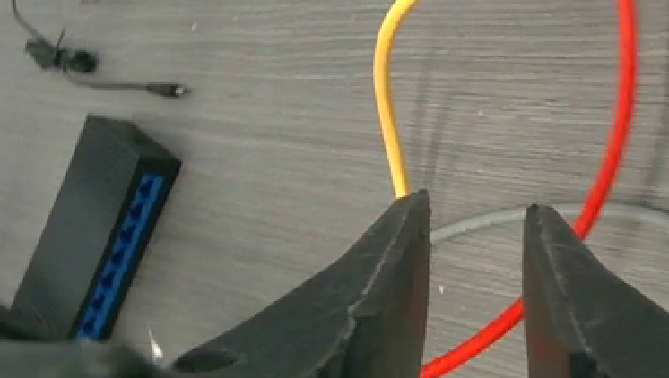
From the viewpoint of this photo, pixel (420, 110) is 35.9 centimetres away.
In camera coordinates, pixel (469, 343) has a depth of 31.4 centimetres.
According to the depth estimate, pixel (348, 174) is 38.4 centimetres from the camera.
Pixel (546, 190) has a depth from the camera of 30.9 centimetres.
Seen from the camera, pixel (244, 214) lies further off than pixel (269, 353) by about 35.2 centimetres.
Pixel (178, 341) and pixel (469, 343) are 19.8 centimetres apart.
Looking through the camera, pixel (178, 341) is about 45.6 centimetres away.
